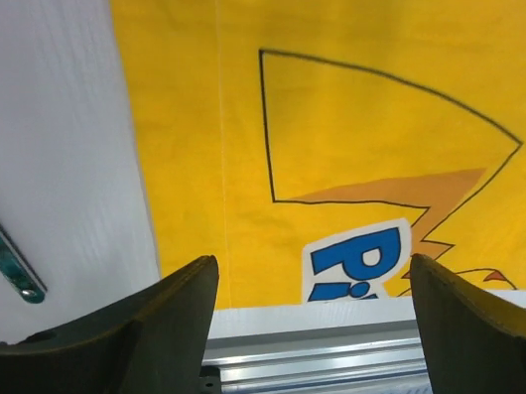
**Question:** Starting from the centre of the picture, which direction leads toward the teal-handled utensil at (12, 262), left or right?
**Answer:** Left.

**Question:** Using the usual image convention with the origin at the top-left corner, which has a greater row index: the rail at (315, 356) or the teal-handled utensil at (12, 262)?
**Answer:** The rail.

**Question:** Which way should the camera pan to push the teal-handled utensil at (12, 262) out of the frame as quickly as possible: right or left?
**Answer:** Right.

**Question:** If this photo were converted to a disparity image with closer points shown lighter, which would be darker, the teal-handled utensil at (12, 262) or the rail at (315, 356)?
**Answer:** The rail.

